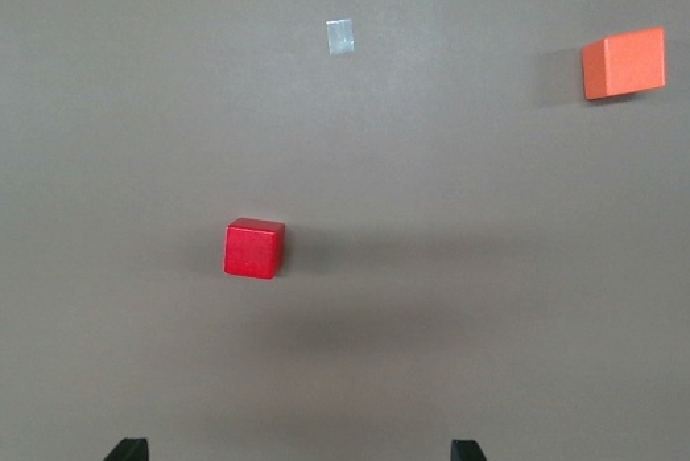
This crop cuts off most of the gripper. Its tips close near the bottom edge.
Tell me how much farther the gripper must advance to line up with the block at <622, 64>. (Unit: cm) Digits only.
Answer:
29.7
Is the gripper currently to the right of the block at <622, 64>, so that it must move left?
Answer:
Nope.
